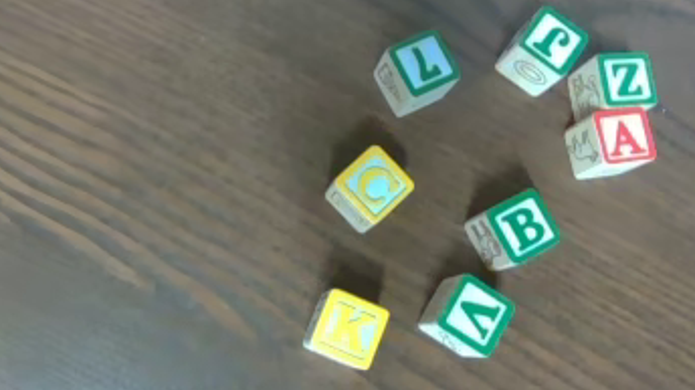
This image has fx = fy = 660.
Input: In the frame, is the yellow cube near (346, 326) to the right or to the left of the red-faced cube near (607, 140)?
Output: Left.
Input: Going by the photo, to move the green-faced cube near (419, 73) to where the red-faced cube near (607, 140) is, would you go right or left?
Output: Right.
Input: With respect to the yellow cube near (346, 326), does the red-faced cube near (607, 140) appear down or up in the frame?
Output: Up.
